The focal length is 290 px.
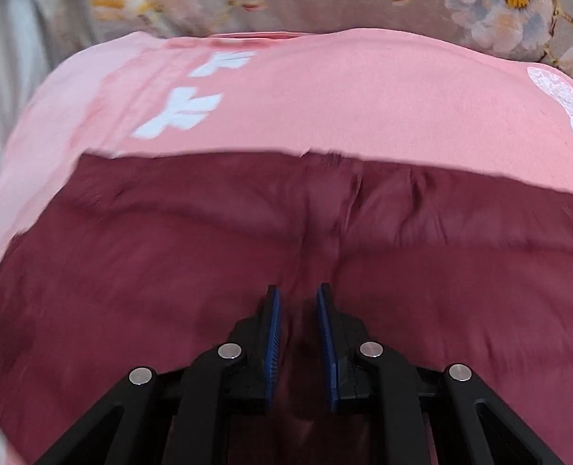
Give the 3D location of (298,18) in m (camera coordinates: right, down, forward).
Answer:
(0.017, -0.371, 0.403)

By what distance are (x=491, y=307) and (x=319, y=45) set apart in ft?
1.442

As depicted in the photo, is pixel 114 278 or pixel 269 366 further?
pixel 114 278

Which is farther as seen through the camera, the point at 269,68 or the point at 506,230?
the point at 269,68

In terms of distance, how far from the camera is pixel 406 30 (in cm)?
37.9

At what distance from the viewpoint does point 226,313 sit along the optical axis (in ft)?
0.411

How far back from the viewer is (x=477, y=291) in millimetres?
109

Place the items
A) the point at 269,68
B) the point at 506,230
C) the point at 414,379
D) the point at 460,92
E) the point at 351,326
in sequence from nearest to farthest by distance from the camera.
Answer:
the point at 414,379 → the point at 351,326 → the point at 506,230 → the point at 460,92 → the point at 269,68

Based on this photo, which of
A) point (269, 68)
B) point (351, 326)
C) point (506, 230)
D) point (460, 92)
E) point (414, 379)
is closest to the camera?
point (414, 379)

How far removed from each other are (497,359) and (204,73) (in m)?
0.477

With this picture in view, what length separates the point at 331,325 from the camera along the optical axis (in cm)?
9.1

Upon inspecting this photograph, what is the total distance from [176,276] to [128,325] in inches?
1.43

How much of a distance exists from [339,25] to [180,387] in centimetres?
53.6

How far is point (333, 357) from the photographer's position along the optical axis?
7.9cm

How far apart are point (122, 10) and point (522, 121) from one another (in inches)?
27.92

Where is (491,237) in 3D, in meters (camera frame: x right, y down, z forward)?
(0.110, 0.004, 0.127)

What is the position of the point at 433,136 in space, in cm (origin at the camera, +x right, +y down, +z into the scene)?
(14.4, -9.3, 24.7)

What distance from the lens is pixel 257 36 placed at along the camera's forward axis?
44.1cm

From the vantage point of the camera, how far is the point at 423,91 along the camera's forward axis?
0.287 metres

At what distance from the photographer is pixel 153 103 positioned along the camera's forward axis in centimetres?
35.9

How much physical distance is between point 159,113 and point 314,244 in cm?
31.8

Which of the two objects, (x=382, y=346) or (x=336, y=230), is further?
(x=336, y=230)

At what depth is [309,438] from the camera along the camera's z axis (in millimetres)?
93
